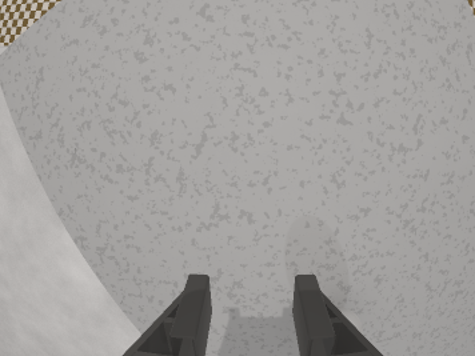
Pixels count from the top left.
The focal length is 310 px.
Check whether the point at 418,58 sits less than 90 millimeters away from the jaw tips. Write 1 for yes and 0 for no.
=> 0
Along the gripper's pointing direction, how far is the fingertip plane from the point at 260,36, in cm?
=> Roughly 9.1 centimeters.
